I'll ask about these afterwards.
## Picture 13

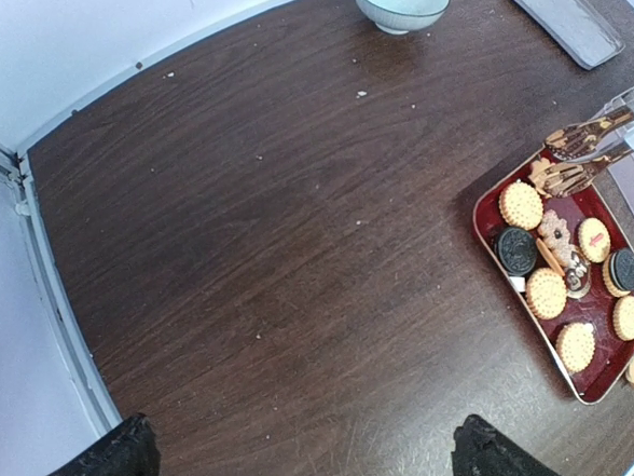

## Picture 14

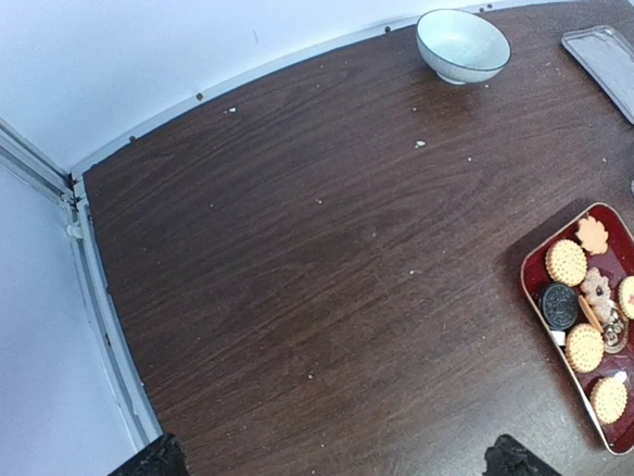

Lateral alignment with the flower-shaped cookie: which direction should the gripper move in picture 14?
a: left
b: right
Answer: b
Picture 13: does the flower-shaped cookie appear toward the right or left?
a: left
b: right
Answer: b
